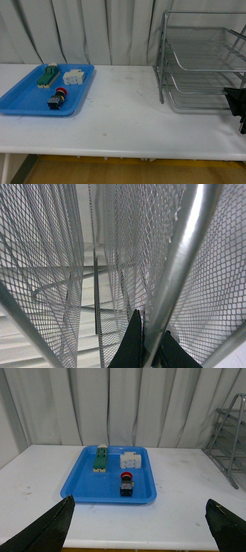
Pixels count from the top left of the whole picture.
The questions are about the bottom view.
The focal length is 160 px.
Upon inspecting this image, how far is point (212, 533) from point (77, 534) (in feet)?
1.099

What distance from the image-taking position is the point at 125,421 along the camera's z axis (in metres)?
0.662

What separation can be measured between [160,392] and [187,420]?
16.2cm

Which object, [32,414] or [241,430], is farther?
[32,414]

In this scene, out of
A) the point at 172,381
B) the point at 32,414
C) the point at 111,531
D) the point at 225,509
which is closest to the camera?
the point at 225,509

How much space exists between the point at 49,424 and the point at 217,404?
0.670 m

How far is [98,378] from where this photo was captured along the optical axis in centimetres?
57.4

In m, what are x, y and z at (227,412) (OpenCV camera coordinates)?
(0.357, -0.161, 0.554)

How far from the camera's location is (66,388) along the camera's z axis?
1.939 feet

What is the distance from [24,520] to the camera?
392 mm

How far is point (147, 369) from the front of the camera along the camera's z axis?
55.3 centimetres

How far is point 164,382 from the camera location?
1.901 ft

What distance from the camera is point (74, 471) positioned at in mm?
522

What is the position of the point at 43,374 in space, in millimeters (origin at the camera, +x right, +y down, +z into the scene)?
(-280, -301, 574)

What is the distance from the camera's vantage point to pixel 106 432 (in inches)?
27.06

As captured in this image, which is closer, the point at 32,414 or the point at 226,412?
the point at 226,412

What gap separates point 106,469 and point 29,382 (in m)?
0.420
